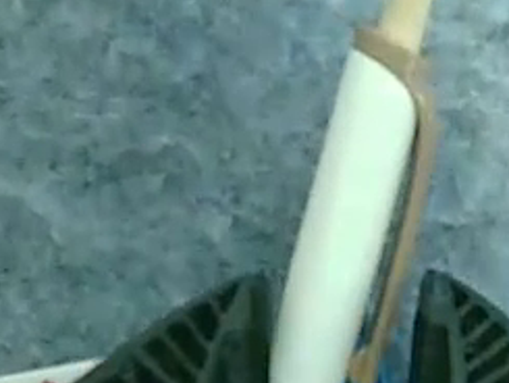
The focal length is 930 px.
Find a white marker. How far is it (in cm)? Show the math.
Pixel: (374, 121)
Edges: (286, 283), (366, 305)
Size in pixels = sqrt((366 - 286)**2 + (305 - 283)**2) = 83 px
Real size ~ 1.0 cm
Depth = focal length * real size / size in pixels = 930 * 1.0 / 83 = 11.2 cm
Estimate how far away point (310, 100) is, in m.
0.138
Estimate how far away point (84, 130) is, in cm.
14.1
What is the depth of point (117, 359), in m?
0.107
